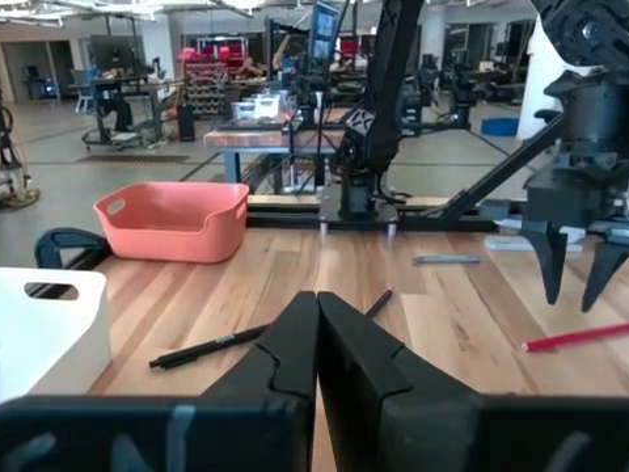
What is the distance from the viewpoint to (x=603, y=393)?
0.375 m

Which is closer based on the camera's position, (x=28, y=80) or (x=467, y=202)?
(x=467, y=202)

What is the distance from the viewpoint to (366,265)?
58.5 centimetres

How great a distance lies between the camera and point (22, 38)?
456.2cm

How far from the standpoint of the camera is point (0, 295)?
388 mm

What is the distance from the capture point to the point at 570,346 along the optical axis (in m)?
0.418

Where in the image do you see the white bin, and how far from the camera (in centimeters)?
[5,328], 39.3 centimeters

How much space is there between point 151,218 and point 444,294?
1.534 ft

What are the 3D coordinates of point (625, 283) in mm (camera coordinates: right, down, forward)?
(374, 58, 536)

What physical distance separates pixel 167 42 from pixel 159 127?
97.4cm

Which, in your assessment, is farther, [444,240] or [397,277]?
[444,240]

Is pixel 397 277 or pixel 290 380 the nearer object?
pixel 290 380

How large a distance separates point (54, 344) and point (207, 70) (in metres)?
5.068

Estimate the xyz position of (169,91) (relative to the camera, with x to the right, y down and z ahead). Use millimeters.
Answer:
(-1750, -1747, 5007)

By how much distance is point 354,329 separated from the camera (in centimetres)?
8.2

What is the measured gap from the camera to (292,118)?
1.724 metres

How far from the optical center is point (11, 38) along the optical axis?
4541 millimetres

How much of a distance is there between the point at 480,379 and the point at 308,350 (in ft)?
1.147
